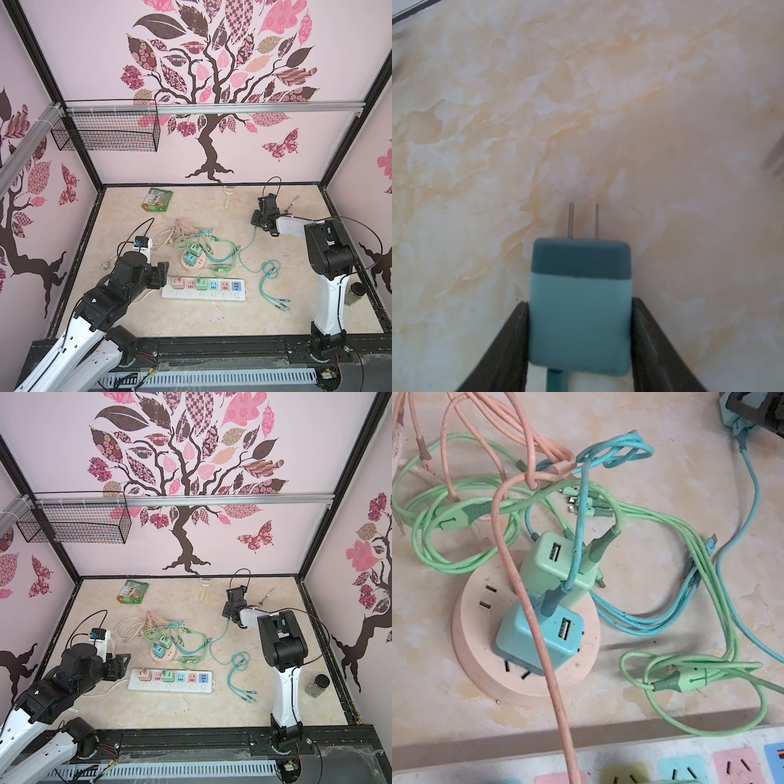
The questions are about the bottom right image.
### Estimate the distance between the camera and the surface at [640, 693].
354 mm.

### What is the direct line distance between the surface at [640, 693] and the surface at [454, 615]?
151 mm.

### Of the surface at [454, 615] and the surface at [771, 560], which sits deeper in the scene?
The surface at [771, 560].

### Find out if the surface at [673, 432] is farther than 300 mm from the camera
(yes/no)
Yes.

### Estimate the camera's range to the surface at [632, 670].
360 mm.

